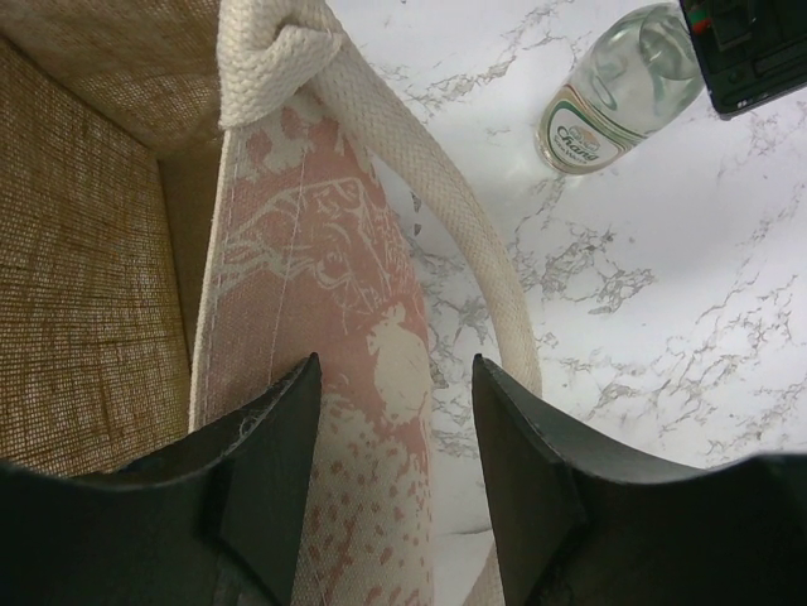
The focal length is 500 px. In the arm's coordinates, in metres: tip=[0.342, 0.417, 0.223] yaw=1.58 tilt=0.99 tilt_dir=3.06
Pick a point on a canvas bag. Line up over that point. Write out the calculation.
Canvas bag: pixel (279, 47)
Going straight down, the gripper lands at: (387, 372)
Offset right in the picture ~ -0.030 m
Offset up in the picture ~ 0.067 m
Picture right, in the arm's axes = (cos(yaw), sin(yaw)) = (cos(1.58), sin(1.58)) = (-0.009, 1.000)
Picture up, in the arm's axes = (-sin(yaw), cos(yaw)) = (-1.000, -0.009)
Move = offset right * picture right + offset up * picture up = -0.030 * (-0.009, 1.000) + 0.067 * (-1.000, -0.009) = (-0.067, -0.031) m
New position = tip + move = (0.342, 0.417) + (-0.067, -0.031) = (0.275, 0.386) m
Length of the move = sqrt((-0.067)**2 + (-0.031)**2) = 0.074 m
Lined up to begin with (within 0.02 m)? 0.074 >= 0.02, so no
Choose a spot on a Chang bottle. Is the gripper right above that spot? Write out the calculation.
Chang bottle: pixel (637, 78)
Going straight down, the gripper lands at: (387, 372)
Offset right in the picture ~ 0.142 m
Offset up in the picture ~ 0.155 m
Picture right, in the arm's axes = (cos(yaw), sin(yaw)) = (cos(1.58), sin(1.58)) = (-0.009, 1.000)
Picture up, in the arm's axes = (-sin(yaw), cos(yaw)) = (-1.000, -0.009)
Move = offset right * picture right + offset up * picture up = 0.142 * (-0.009, 1.000) + 0.155 * (-1.000, -0.009) = (-0.156, 0.141) m
New position = tip + move = (0.342, 0.417) + (-0.156, 0.141) = (0.186, 0.558) m
Length of the move = sqrt((-0.156)**2 + 0.141**2) = 0.210 m
Lined up (within 0.02 m)? 0.210 >= 0.02, so no
